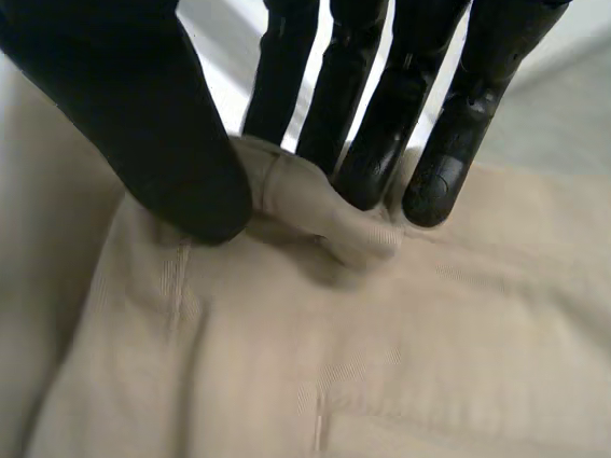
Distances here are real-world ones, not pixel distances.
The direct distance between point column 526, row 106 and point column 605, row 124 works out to 14.3 cm.
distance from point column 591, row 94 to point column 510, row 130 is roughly 13.8 cm
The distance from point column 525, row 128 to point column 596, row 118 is 11.1 cm.
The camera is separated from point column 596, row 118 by 72.9 cm.
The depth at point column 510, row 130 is 82.1 cm.
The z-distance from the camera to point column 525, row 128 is 80.3 cm.
